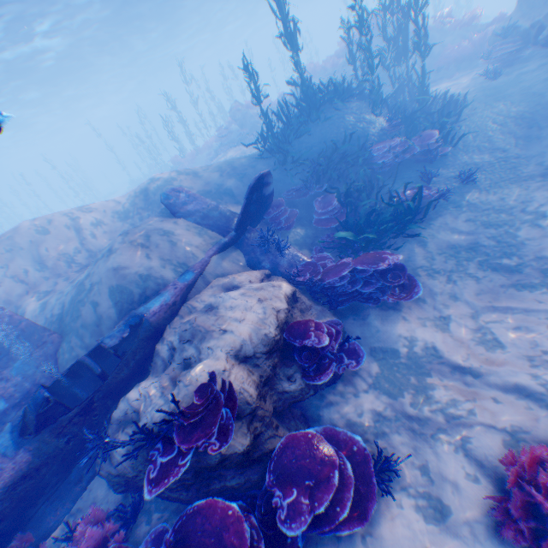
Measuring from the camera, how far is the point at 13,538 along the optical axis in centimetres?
464

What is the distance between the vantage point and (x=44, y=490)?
15.5 feet

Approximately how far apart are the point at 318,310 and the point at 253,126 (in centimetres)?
1838

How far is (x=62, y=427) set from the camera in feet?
15.7

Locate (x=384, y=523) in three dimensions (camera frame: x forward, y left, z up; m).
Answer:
(3.86, -1.56, -3.52)

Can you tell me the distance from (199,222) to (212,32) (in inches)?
1863

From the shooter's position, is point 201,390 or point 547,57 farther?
point 547,57

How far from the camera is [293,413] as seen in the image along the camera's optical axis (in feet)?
16.5

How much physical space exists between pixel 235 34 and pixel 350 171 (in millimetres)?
55099

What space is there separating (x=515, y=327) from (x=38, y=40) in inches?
1272

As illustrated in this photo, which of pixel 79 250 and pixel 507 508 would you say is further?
pixel 79 250

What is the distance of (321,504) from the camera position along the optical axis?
11.5 feet

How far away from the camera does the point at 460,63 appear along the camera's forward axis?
15.6 meters

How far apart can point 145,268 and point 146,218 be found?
14.3ft

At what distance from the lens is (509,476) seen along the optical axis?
340cm

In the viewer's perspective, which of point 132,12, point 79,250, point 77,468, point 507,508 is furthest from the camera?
point 132,12

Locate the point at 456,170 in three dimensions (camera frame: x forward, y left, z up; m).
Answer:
(8.57, -5.72, 3.23)

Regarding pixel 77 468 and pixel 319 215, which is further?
pixel 319 215

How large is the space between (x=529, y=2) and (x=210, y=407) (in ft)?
62.8

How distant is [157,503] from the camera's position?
15.5 ft

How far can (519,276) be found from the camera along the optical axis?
20.0 ft

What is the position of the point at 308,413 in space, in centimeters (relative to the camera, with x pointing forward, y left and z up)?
(525, -66, -268)

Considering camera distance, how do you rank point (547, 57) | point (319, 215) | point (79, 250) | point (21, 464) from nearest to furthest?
point (21, 464) → point (319, 215) → point (79, 250) → point (547, 57)
